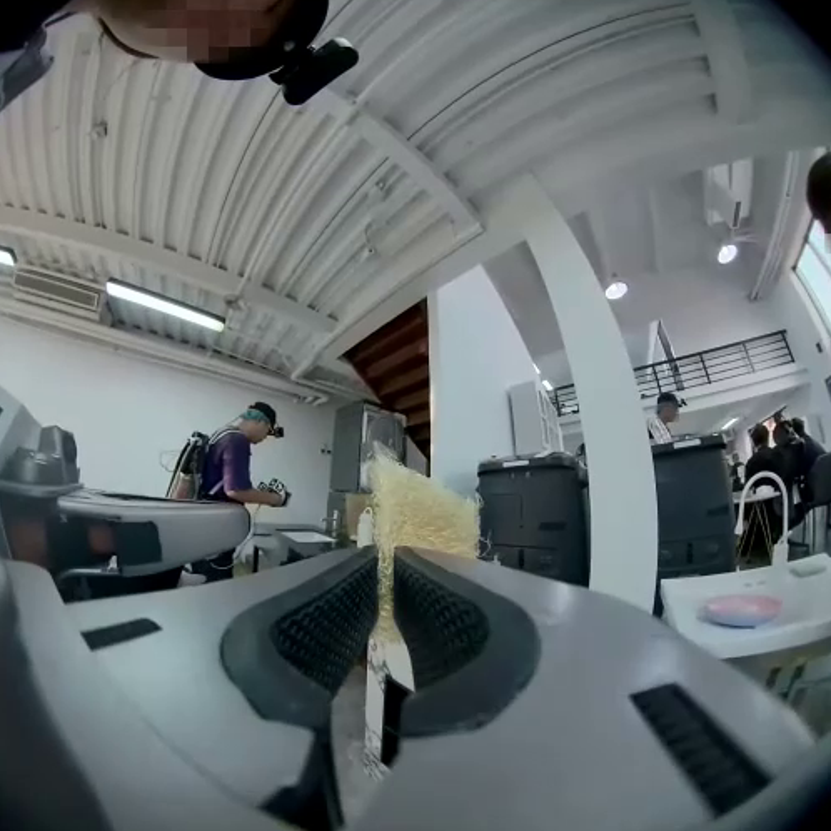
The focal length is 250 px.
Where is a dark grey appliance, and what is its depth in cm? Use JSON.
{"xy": [364, 426], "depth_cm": 240.9}
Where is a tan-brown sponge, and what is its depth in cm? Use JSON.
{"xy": [416, 513], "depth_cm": 11.9}
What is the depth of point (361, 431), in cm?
238.8
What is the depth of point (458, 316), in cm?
211.0
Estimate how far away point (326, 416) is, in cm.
455.1
